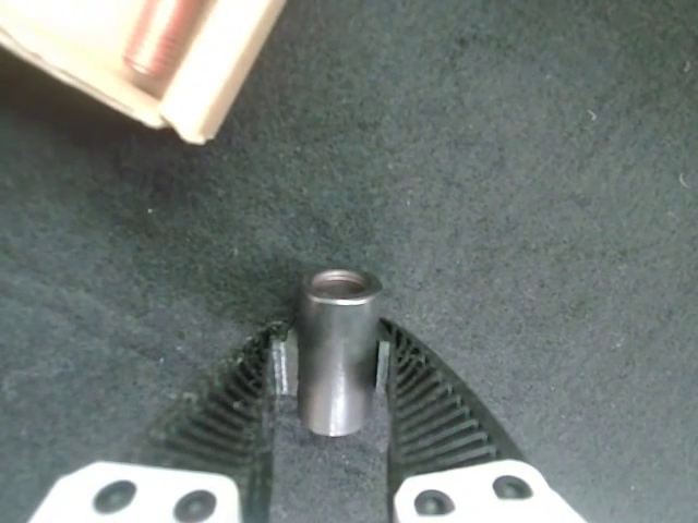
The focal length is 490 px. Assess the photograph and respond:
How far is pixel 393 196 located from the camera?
136 mm

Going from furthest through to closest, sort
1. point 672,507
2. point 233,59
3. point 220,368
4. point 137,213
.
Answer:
1. point 672,507
2. point 137,213
3. point 220,368
4. point 233,59

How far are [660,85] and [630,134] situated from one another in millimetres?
16

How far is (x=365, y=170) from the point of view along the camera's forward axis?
0.134 meters

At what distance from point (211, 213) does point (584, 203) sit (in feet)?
0.350

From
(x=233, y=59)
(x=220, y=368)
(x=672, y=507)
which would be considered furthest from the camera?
(x=672, y=507)

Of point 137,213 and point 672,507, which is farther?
point 672,507

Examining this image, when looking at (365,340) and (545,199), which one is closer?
(365,340)

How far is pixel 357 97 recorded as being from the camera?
0.426ft

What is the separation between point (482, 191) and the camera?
0.141 m

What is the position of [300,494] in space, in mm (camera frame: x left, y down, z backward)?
(13, 72, -148)

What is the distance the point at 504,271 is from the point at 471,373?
0.033 meters

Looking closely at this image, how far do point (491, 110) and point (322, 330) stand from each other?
3.01 inches

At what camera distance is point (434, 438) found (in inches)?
3.51

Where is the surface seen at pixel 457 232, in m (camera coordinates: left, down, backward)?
(-0.032, -0.006, -0.142)

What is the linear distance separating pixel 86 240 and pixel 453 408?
0.096 meters

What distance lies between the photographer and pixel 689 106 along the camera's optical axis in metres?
0.146

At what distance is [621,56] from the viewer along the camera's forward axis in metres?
0.140

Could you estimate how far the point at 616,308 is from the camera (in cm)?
15.6

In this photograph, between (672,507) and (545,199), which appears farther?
(672,507)

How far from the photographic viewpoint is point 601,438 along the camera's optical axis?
0.539ft

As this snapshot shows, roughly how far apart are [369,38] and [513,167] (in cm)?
5.3

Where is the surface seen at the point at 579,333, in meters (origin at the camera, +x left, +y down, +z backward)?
(-0.073, 0.025, -0.155)
